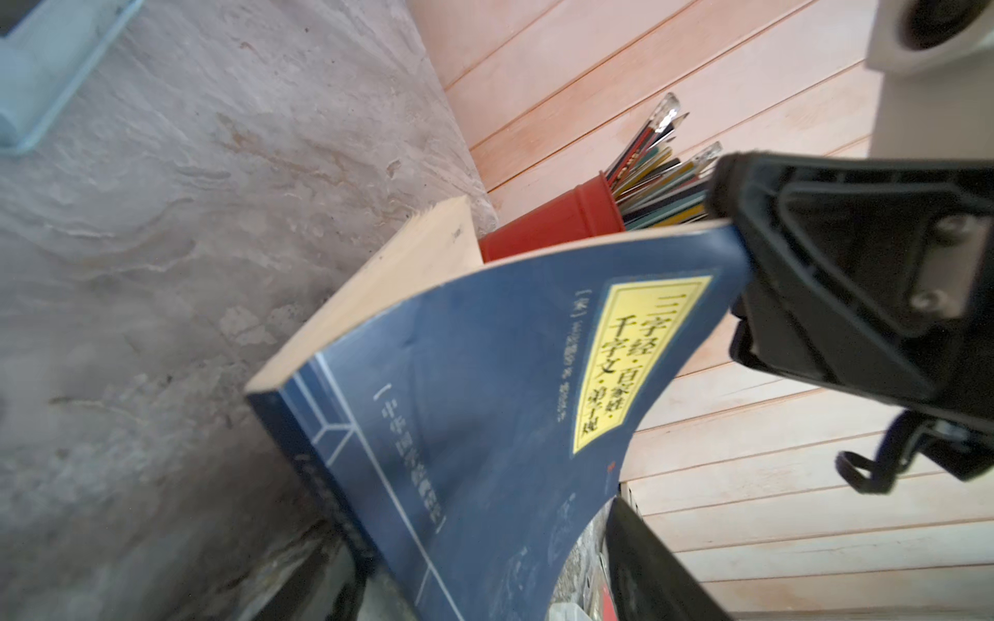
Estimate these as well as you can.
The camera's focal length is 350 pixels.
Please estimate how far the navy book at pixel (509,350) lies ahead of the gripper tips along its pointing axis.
0.5 in
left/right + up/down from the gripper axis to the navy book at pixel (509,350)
right by 0.3 in, then up by 1.6 in
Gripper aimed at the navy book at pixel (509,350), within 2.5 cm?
no
